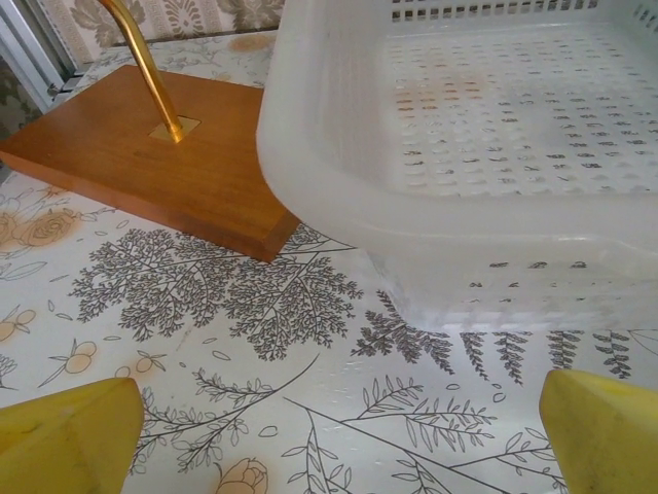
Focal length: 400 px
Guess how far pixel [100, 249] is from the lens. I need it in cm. 21.5
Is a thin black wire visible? no
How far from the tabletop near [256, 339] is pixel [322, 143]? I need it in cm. 10.8
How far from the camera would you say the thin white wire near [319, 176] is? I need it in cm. thin white wire not found
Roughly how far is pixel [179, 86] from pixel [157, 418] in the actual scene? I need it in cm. 23.2
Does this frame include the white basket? yes
